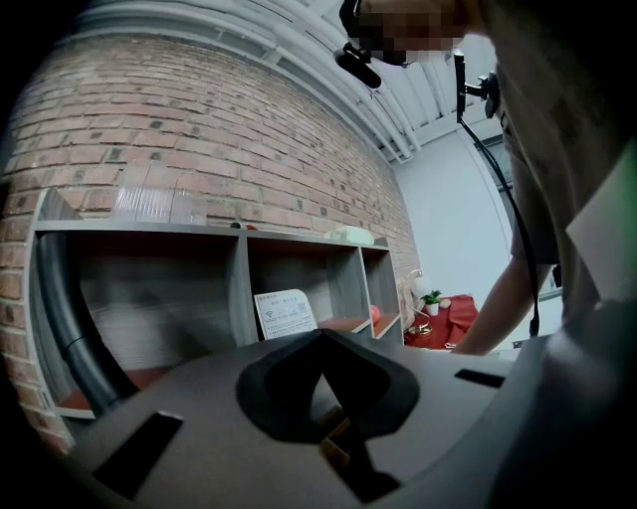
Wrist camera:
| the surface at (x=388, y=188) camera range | 134 centimeters |
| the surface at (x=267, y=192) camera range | 41 centimeters |
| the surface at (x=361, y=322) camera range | 36 centimeters |
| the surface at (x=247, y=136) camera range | 39 centimeters |
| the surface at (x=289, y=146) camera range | 51 centimeters |
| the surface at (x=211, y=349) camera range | 22 centimeters |
